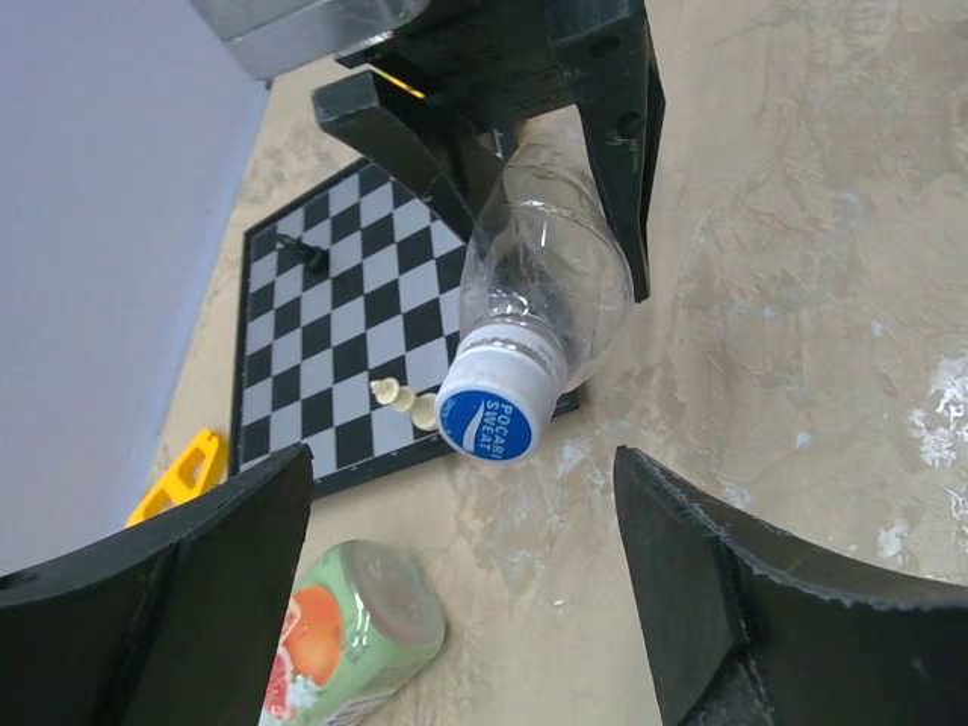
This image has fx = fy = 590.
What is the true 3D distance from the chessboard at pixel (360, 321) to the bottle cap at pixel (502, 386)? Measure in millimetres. ~355 mm
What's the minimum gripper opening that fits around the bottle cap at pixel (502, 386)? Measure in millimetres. ~28 mm
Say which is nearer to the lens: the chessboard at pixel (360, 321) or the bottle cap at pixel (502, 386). The bottle cap
